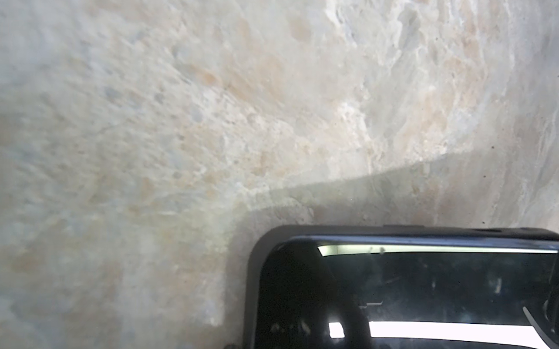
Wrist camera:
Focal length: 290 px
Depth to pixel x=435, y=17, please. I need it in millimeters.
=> 136 millimeters.
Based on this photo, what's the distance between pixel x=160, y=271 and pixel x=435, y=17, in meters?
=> 0.153 meters.
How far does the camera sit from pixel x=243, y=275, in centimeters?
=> 9.7 centimeters.
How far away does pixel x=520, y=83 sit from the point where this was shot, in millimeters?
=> 180 millimeters.
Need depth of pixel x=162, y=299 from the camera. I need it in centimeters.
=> 8.6 centimeters.
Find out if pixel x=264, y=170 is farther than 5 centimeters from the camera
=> Yes.
